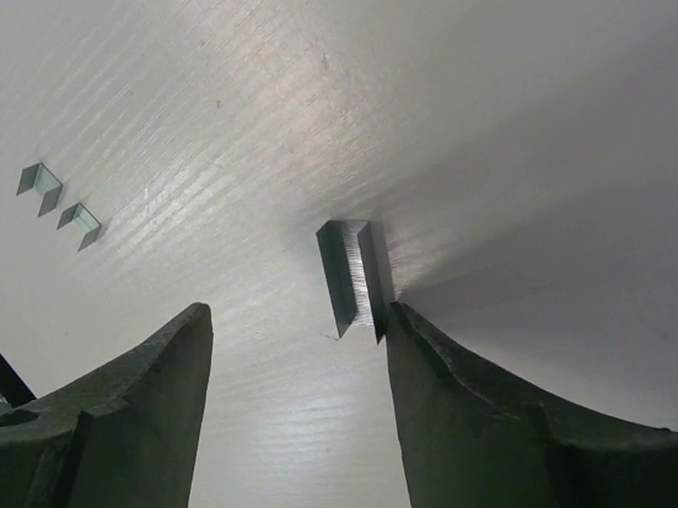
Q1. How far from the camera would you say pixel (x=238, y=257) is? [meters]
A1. I'd estimate 0.169 meters.

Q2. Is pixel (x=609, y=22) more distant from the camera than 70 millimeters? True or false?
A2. true

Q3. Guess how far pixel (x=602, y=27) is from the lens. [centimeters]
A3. About 9.7 centimeters from the camera.

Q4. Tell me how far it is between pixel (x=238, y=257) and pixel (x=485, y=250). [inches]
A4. Close to 3.1 inches.

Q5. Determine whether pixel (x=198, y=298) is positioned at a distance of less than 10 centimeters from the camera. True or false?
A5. false

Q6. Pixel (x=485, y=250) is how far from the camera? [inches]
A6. That's 5.1 inches.

